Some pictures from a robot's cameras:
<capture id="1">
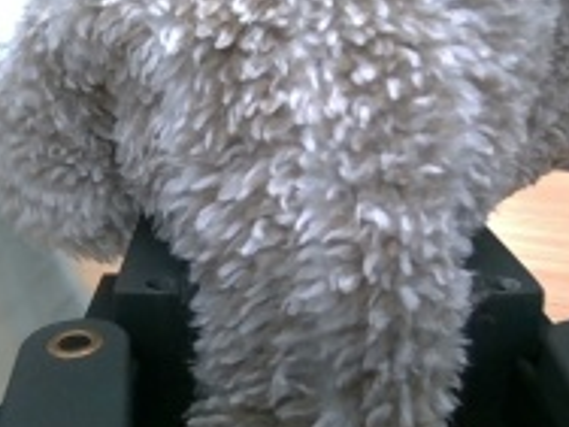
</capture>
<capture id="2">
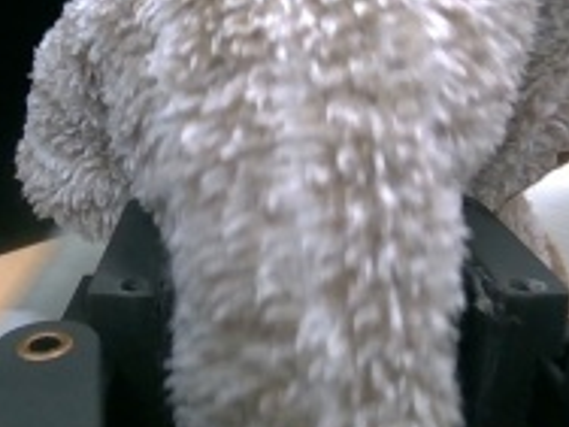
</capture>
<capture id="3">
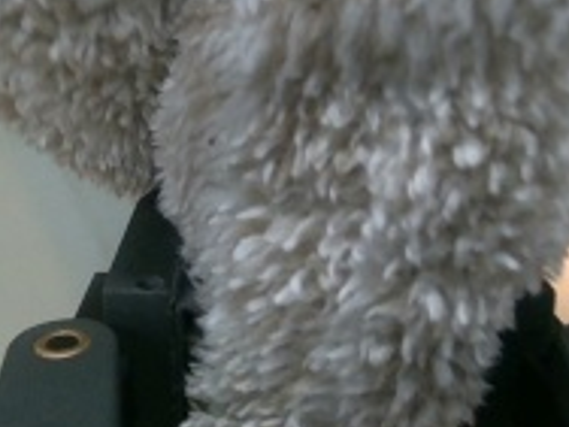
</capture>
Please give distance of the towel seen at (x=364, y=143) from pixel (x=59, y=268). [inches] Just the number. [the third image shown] 6.4
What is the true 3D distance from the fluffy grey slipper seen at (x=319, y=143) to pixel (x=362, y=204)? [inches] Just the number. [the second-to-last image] 0.3
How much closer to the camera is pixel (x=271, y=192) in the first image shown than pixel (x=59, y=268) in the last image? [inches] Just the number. 5.2
